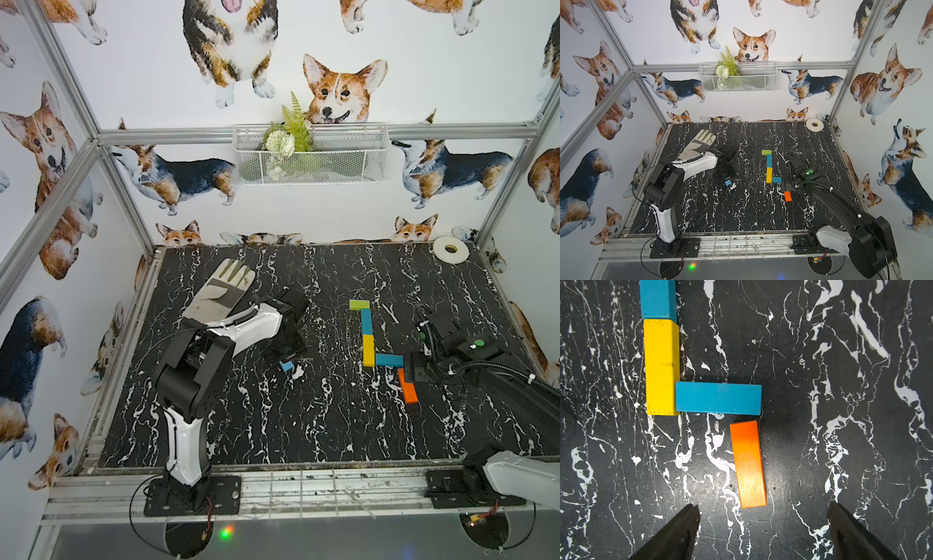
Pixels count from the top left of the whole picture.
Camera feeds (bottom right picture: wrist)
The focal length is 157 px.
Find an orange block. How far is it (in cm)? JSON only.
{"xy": [748, 464], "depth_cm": 17.0}
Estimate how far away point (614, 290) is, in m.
0.171
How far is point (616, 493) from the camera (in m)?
0.195
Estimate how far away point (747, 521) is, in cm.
19.2
